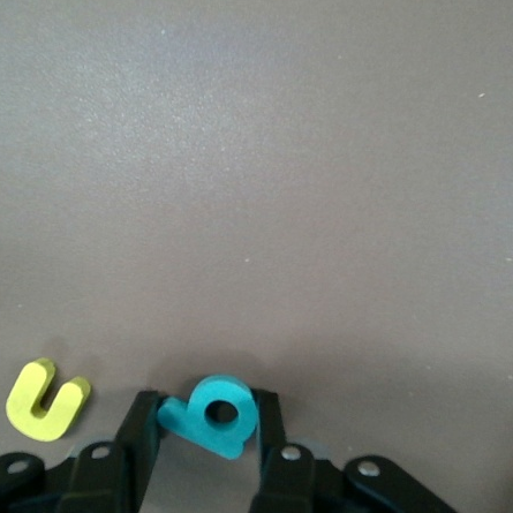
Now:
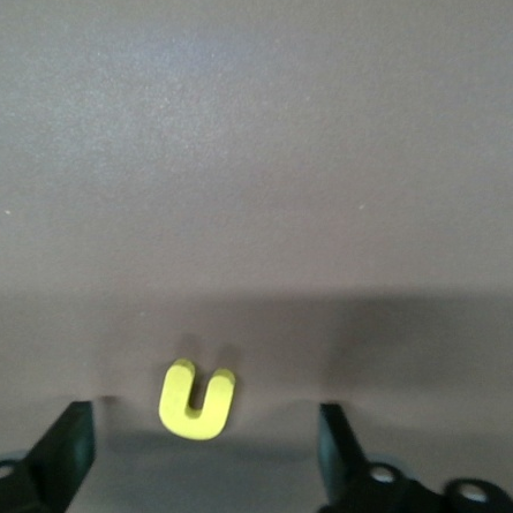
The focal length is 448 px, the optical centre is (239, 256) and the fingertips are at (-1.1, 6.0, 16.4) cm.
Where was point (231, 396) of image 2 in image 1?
[79, 405]
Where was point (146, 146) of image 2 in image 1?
[66, 152]
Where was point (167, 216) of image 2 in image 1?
[68, 219]
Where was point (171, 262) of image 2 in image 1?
[60, 264]
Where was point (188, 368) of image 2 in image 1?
[46, 368]
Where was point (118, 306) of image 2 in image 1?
out of view
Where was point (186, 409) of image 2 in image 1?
[33, 408]
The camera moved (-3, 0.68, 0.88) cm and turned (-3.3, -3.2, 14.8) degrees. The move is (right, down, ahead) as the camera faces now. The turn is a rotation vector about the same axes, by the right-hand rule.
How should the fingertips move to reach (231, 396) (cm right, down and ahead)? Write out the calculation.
Match in image 1: (79, 405)
Lens distortion: small
With the camera's turn undone = (79, 405) rotated by (3.3, 3.2, -14.8) degrees = (147, 406)
Parallax in x = 147 - 231 = -84 px
Pixels from centre = 147 - 239 = -92 px
Depth = (focal length * move right - pixels from centre * move ahead) / parallax = (448 * (-3) - (-92) * 0.88) / (-84) = (-1344 - (-80.96)) / (-84) = -1263.04 / (-84) = 15.0 cm
Right of the camera = (x - centre x) * depth / focal length = (231 - 239) * 15.0 / 448 = -0.3 cm
Down from the camera = (y - centre y) * depth / focal length = (396 - 256) * 15.0 / 448 = 4.7 cm
Offset = (right, down, depth) - fingertips = (-0.3, 4.7, 15.0) - (-1.1, 6.0, 16.4) = (0.8, -1.3, -1.4) cm
Between the fingers? maybe
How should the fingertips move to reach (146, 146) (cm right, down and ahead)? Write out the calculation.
Match in image 1: (66, 152)
Lens distortion: small
With the camera's turn undone = (66, 152) rotated by (3.3, 3.2, -14.8) degrees = (68, 172)
Parallax in x = 68 - 146 = -78 px
Pixels from centre = 68 - 239 = -171 px
Depth = (focal length * move right - pixels from centre * move ahead) / parallax = (448 * (-3) - (-171) * 0.88) / (-78) = (-1344 - (-150.48)) / (-78) = -1193.52 / (-78) = 15.3 cm
Right of the camera = (x - centre x) * depth / focal length = (146 - 239) * 15.3 / 448 = -3.2 cm
Down from the camera = (y - centre y) * depth / focal length = (146 - 256) * 15.3 / 448 = -3.8 cm
Offset = (right, down, depth) - fingertips = (-3.2, -3.8, 15.3) - (-1.1, 6.0, 16.4) = (-2.1, -9.8, -1.1) cm
Between the fingers? no
